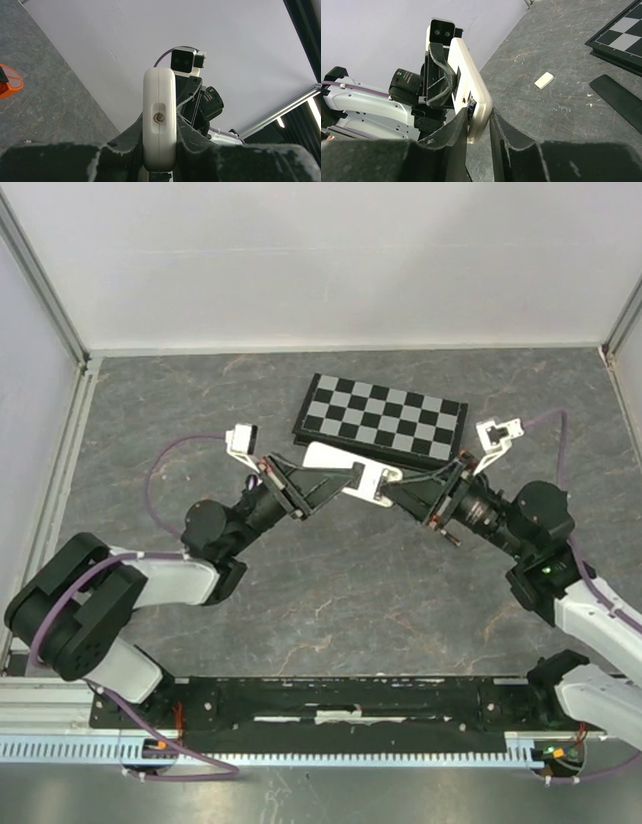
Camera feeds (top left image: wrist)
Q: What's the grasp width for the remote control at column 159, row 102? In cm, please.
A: approx. 1.8 centimetres
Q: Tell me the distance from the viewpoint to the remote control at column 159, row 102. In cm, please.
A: approx. 8.8 centimetres
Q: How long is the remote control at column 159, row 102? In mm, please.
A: approx. 56 millimetres
